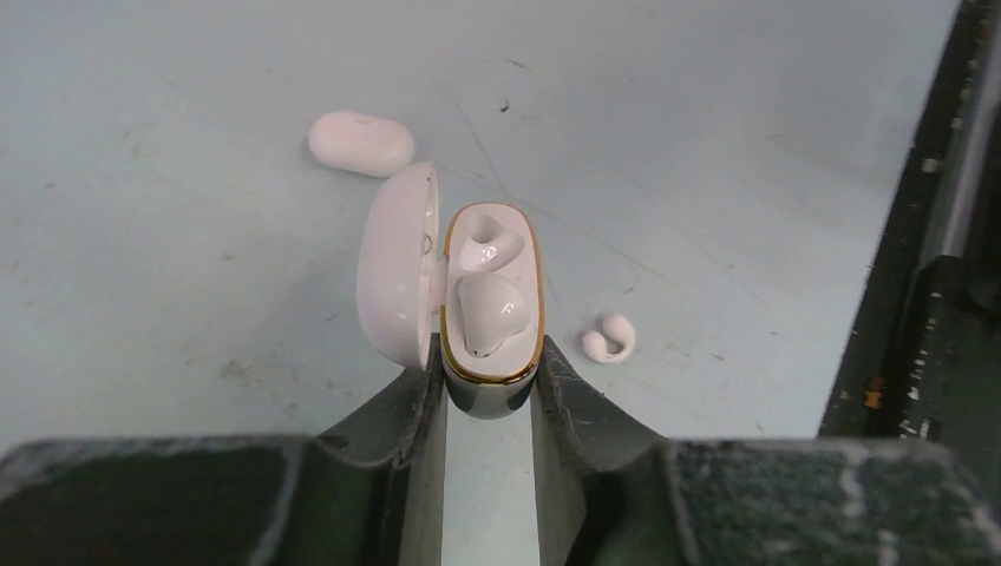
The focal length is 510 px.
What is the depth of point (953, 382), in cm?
26.0
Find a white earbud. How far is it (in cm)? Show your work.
Location: (616, 327)
Edges: (590, 357), (631, 325)
Size in pixels = sqrt((631 - 590)^2 + (357 - 325)^2) = 52 px
True size: about 2.7 cm
Depth = focal length * true size / size in pixels = 510 * 2.7 / 52 = 26.5 cm
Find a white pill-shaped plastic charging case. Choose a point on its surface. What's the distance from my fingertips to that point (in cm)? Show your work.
Where the fingertips would meet: at (495, 344), depth: about 14.9 cm
White pill-shaped plastic charging case: at (473, 285), depth: about 10.8 cm
Forward = object depth - fingertip depth = 10.8 - 14.9 = -4.1 cm
Right of the fingertips: about -0.4 cm
Down from the fingertips: about -1.7 cm
Straight-line distance = sqrt(forward^2 + right^2 + down^2) = sqrt((-4.1)^2 + (-0.4)^2 + (-1.7)^2) = 4.5 cm
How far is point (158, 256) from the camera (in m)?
0.293
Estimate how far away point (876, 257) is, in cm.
30.4
